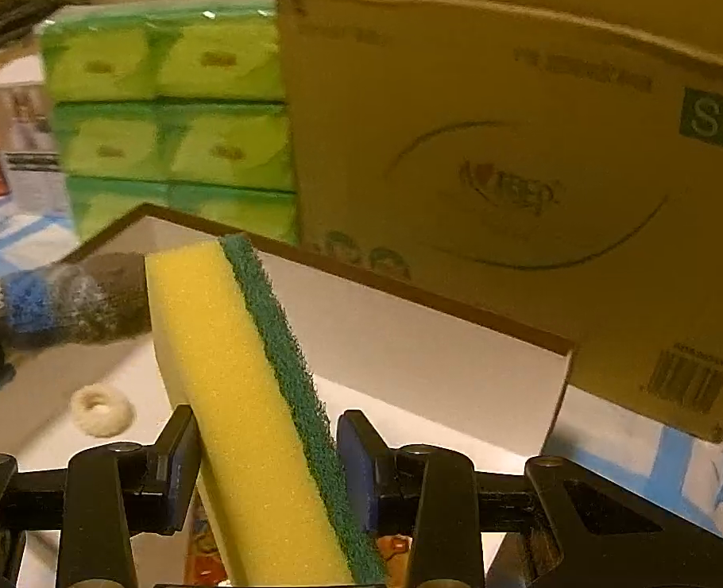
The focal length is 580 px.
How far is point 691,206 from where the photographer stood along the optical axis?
315 millimetres

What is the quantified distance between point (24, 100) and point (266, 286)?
0.581 metres

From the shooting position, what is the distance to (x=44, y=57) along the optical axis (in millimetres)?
498

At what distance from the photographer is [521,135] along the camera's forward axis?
35.7 cm

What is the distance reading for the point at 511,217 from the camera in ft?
1.306

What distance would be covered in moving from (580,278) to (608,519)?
0.336 metres

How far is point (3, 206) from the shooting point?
0.688 metres

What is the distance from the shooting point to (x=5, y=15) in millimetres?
1153

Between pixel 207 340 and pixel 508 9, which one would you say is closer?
pixel 207 340

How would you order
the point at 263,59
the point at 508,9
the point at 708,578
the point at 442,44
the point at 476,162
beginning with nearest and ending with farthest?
1. the point at 708,578
2. the point at 508,9
3. the point at 442,44
4. the point at 476,162
5. the point at 263,59

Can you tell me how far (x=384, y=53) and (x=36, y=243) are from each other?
470 mm

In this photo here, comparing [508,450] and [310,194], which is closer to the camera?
[508,450]

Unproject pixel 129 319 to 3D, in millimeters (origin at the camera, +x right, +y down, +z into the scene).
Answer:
(-85, 10, 208)

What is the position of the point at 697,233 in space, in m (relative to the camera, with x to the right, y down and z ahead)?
(0.208, -0.035, 0.322)

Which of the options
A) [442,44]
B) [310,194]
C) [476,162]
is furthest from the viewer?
[310,194]

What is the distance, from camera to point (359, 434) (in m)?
0.114

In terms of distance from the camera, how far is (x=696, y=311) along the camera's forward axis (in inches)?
13.81

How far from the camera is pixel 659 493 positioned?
0.367 m

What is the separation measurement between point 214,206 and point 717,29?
455mm

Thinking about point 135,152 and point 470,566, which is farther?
point 135,152

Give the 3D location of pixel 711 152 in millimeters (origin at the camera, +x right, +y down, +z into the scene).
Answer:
(201, -76, 289)

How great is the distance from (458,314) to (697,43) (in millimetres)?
213

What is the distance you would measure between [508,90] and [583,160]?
0.063 metres
